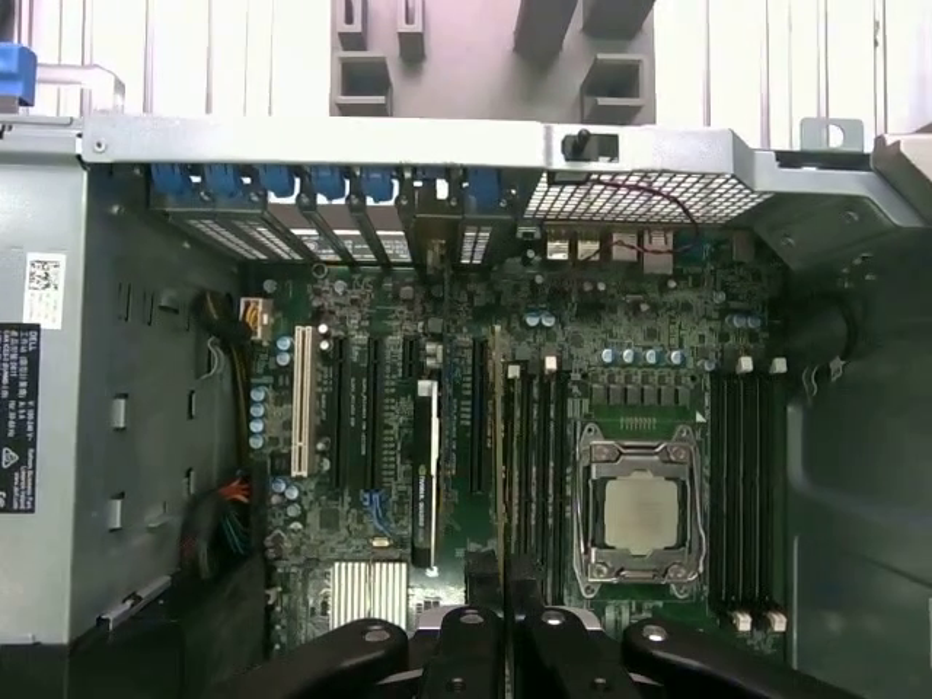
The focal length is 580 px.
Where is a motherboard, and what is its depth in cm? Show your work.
Location: (571, 418)
Opposite edges: (250, 446), (779, 443)
Size in pixels = sqrt((779 - 250)^2 + (446 - 443)^2) = 529 px
Real size: about 31.2 cm
Distance = focal length * real size / size in pixels = 580 * 31.2 / 529 = 34.2 cm
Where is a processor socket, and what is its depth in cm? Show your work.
Location: (638, 532)
Opposite edges: (640, 441), (640, 583)
Size in pixels = 583 - 441 = 142 px
Real size: about 8.2 cm
Distance = focal length * real size / size in pixels = 580 * 8.2 / 142 = 33.5 cm
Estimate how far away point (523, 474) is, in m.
0.34
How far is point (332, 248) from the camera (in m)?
0.30
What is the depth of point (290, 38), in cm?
36.7
